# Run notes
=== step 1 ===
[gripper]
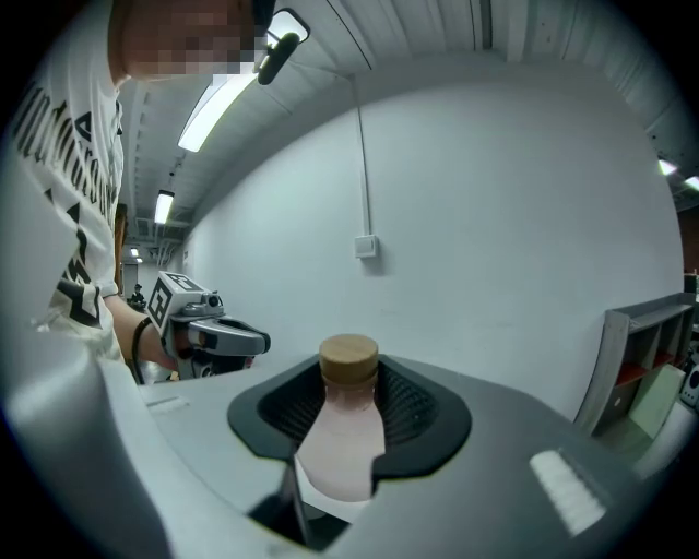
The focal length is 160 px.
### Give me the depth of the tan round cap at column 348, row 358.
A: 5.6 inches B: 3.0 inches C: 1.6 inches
B

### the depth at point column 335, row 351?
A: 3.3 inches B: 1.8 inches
A

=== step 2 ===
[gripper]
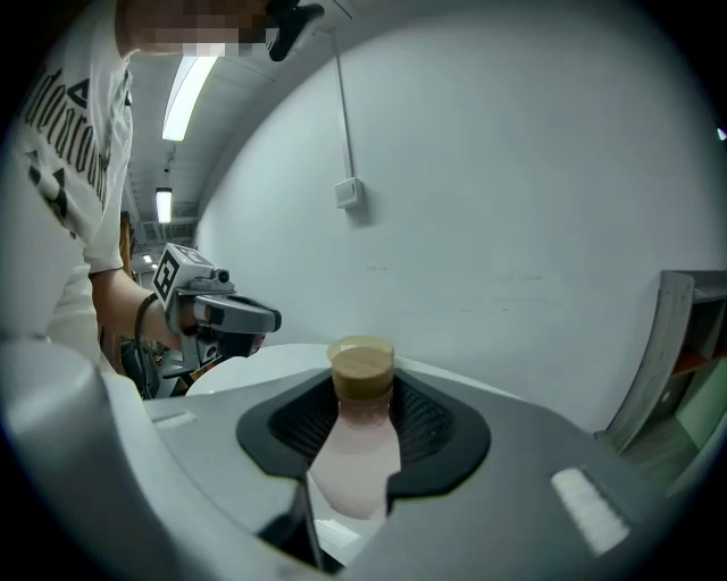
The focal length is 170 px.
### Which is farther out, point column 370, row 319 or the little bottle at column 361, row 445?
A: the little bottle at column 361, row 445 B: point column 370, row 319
B

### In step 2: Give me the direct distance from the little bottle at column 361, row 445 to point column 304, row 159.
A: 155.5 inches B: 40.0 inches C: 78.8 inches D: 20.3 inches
B

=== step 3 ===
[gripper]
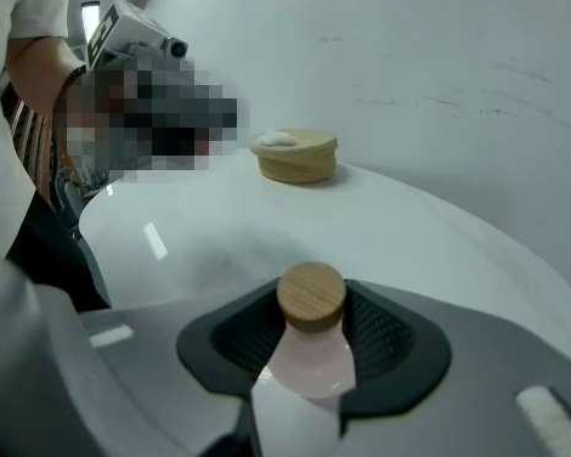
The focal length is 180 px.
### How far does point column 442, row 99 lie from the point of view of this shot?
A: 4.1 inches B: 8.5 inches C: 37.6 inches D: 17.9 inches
B

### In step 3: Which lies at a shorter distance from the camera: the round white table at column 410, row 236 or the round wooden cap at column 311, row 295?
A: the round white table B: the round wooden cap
B

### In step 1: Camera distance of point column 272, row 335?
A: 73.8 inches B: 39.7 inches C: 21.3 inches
B

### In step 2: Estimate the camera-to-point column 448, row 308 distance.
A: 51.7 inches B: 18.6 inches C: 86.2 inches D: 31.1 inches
B

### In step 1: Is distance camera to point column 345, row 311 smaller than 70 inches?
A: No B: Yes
B

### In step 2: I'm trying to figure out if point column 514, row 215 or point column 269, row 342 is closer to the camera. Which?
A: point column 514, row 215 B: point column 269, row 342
A

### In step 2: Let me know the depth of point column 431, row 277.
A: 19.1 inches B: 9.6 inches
A

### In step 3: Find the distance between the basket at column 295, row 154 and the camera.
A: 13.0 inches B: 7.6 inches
A

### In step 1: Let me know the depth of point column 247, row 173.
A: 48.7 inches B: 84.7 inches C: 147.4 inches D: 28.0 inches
A

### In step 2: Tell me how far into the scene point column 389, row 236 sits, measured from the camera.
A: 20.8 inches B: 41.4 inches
A

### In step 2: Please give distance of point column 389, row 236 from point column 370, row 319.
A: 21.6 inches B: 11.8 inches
B

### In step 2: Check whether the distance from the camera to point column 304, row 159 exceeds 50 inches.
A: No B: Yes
A

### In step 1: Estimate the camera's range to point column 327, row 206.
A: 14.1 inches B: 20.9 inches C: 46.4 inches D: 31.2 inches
D

